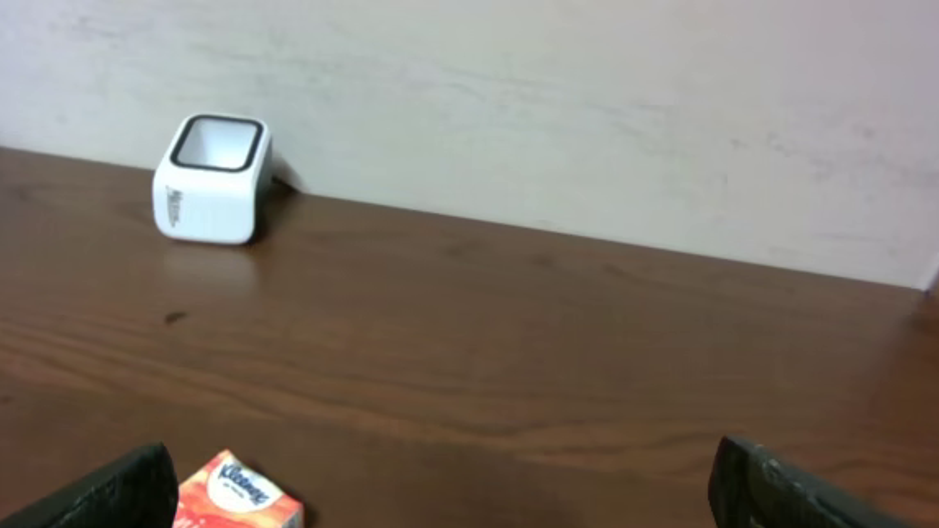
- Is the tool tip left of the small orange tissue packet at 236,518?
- Nope.
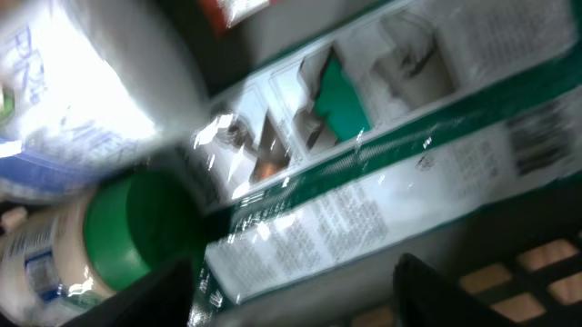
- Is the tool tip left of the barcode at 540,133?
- Yep.
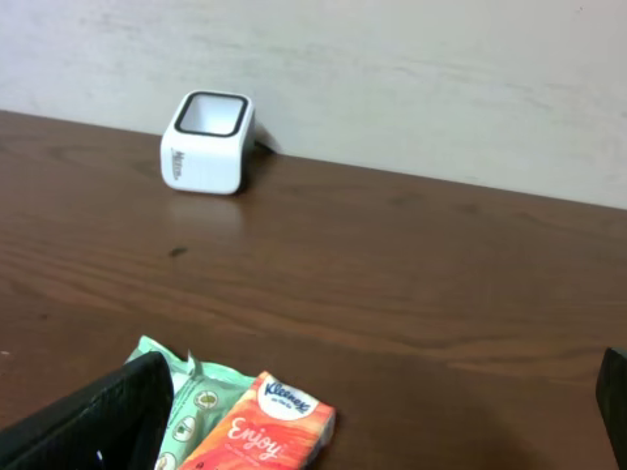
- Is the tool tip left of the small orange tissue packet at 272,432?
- Nope.
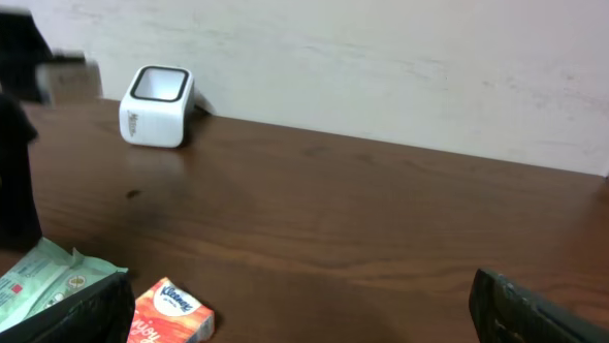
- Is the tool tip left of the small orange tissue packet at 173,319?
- Nope.
